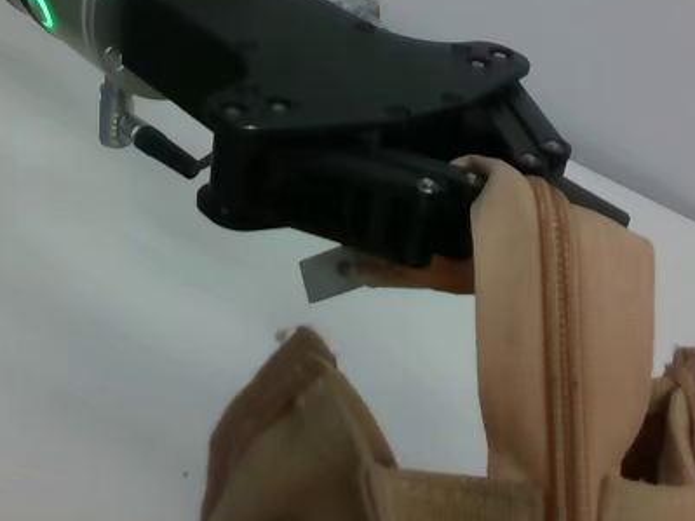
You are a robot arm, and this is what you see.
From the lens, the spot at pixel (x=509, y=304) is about 19 centimetres away.
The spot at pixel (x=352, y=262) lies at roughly 23 centimetres from the camera.
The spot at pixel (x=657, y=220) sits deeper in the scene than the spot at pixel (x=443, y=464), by 21 centimetres.
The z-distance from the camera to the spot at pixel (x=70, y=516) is 38 centimetres.
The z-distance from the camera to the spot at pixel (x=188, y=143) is 54 centimetres.
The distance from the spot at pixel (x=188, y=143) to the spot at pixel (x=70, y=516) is 22 centimetres.
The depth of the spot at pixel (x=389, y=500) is 17 centimetres.
